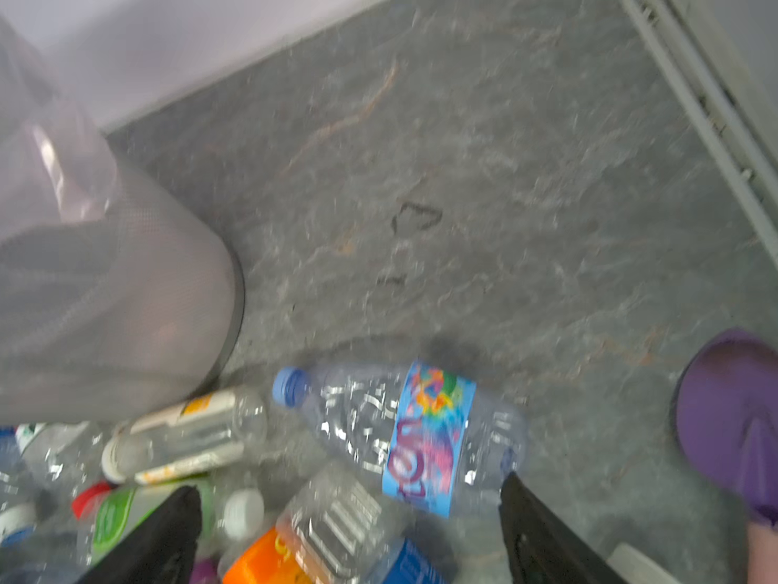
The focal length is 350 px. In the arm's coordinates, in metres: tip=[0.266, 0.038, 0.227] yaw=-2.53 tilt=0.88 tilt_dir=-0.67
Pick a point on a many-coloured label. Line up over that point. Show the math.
Many-coloured label: at (429, 437)
Where the gripper would land: (418, 474)
Gap right in the picture ~ 0.009 m
Gap up in the picture ~ 0.019 m
Picture right, in the arm's axes = (cos(yaw), sin(yaw)) = (cos(-2.53), sin(-2.53)) = (-0.819, -0.574)
Picture up, in the arm's axes = (-sin(yaw), cos(yaw)) = (0.574, -0.819)
Move = gap right * picture right + gap up * picture up = 0.009 * (-0.819, -0.574) + 0.019 * (0.574, -0.819) = (0.004, -0.021) m
Target = tip + move = (0.266, 0.038) + (0.004, -0.021) = (0.270, 0.017) m
Length of the move = sqrt(0.004**2 + (-0.021)**2) = 0.021 m
Lined up already (within 0.02 m)? 0.021 >= 0.02, so no
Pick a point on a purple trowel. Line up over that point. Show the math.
Purple trowel: at (763, 432)
Where the gripper would land: (418, 474)
Gap right in the picture ~ 0.198 m
Gap up in the picture ~ 0.021 m
Picture right, in the arm's axes = (cos(yaw), sin(yaw)) = (cos(-2.53), sin(-2.53)) = (-0.819, -0.574)
Picture up, in the arm's axes = (-sin(yaw), cos(yaw)) = (0.574, -0.819)
Move = gap right * picture right + gap up * picture up = 0.198 * (-0.819, -0.574) + 0.021 * (0.574, -0.819) = (-0.150, -0.131) m
Target = tip + move = (0.266, 0.038) + (-0.150, -0.131) = (0.116, -0.093) m
Length of the move = sqrt((-0.150)**2 + (-0.131)**2) = 0.199 m
Lined up already (within 0.02 m)? 0.199 >= 0.02, so no
